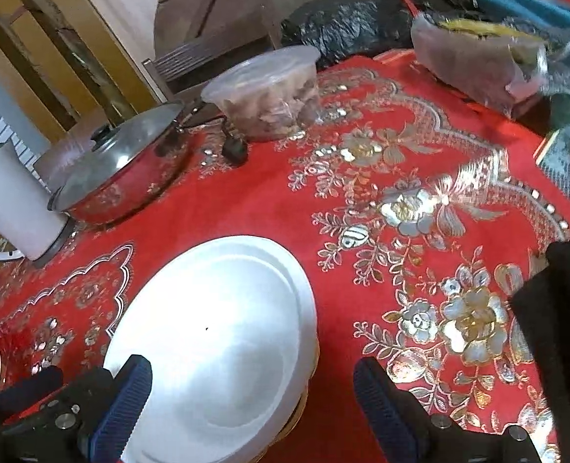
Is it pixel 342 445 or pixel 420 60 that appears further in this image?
pixel 420 60

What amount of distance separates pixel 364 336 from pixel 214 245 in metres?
0.114

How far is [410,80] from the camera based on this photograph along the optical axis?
0.402 metres

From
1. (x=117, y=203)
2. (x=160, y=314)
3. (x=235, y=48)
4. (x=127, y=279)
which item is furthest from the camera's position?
(x=235, y=48)

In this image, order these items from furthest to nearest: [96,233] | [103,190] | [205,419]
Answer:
[96,233], [103,190], [205,419]

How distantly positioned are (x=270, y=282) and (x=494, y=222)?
0.181 m

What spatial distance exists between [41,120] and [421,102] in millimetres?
1155

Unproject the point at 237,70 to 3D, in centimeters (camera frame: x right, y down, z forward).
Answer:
(-6.2, -24.0, 39.8)

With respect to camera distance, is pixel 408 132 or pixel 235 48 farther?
pixel 235 48

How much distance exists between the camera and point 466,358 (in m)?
0.144

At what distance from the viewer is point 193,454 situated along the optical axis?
126 mm

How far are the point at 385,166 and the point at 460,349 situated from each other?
186 mm

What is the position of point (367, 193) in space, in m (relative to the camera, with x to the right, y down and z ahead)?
(0.074, -0.035, 0.264)

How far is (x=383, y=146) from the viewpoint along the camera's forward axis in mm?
304

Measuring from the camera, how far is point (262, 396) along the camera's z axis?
164 millimetres

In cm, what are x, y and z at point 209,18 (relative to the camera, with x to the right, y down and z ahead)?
(-21.2, -70.0, 77.9)

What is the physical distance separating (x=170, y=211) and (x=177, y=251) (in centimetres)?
8.4

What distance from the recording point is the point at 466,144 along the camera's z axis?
0.873ft

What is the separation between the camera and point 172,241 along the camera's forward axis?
318 millimetres

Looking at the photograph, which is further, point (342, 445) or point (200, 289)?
point (200, 289)

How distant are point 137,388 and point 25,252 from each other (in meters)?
0.569

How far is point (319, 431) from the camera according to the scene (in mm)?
145

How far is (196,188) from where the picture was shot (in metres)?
0.378
